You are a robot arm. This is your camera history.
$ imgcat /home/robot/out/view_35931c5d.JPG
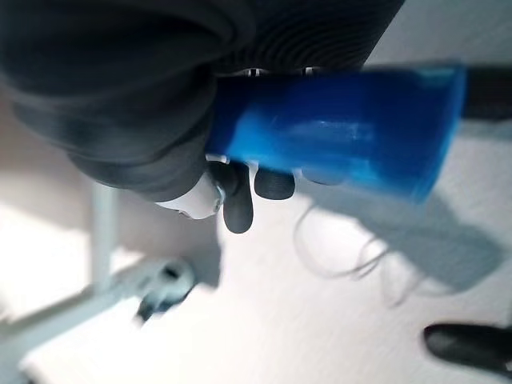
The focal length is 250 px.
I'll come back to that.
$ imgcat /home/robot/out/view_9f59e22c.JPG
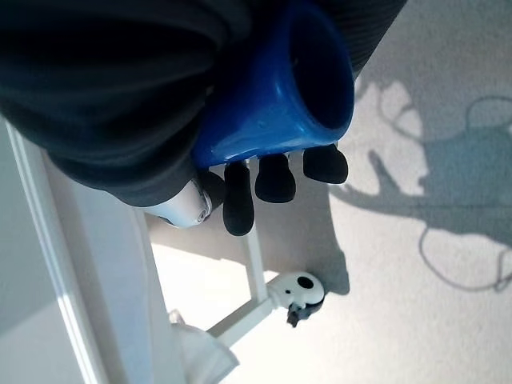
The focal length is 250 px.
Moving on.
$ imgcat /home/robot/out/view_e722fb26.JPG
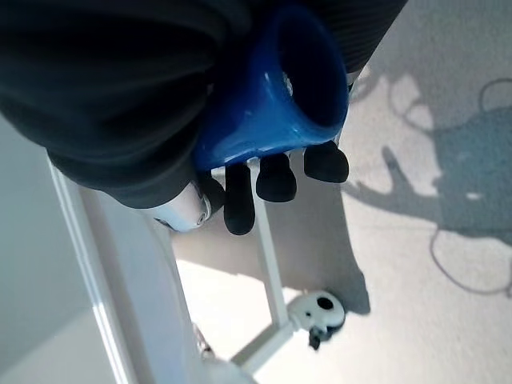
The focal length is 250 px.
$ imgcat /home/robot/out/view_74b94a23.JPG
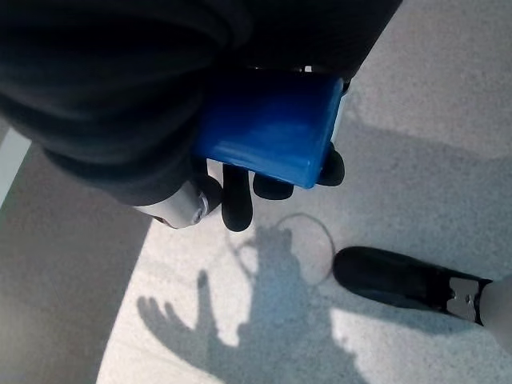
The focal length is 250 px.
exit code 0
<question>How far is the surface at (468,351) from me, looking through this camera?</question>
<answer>Looks like 34.3cm.</answer>
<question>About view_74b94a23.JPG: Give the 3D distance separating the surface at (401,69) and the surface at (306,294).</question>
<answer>Just about 42.5cm.</answer>
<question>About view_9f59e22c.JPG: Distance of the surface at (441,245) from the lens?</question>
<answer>Maybe 46.2cm.</answer>
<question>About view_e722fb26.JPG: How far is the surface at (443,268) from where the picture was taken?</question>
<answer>Depth: 47.8cm.</answer>
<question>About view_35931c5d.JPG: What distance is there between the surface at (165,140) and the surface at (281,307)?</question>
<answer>About 49.9cm apart.</answer>
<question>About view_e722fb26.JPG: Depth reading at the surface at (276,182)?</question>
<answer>Depth: 13.3cm.</answer>
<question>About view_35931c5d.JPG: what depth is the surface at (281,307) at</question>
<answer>Close to 49.9cm.</answer>
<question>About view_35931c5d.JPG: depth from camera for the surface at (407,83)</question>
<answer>I'd say 6.9cm.</answer>
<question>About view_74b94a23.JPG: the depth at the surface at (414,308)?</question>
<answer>34.8cm or so.</answer>
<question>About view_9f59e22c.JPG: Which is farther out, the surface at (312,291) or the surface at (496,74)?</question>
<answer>The surface at (312,291).</answer>
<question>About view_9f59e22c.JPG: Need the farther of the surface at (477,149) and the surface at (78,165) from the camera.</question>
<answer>I think the surface at (477,149).</answer>
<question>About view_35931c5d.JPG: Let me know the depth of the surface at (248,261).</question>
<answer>It's 51.3cm away.</answer>
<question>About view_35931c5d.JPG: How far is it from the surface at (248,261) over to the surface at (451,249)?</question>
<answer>Roughly 33.6cm in a straight line.</answer>
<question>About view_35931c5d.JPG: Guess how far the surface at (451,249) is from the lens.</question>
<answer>The surface at (451,249) sits about 38.6cm away.</answer>
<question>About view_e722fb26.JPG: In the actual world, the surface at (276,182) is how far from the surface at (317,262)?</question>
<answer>They're about 58.0cm apart.</answer>
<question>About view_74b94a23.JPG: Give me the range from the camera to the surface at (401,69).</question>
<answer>Estimated at 44.9cm.</answer>
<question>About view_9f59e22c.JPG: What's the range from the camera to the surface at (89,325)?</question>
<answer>About 16.3cm from the camera.</answer>
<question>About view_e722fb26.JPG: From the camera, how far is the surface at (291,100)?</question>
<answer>It's roughly 6.5cm from the lens.</answer>
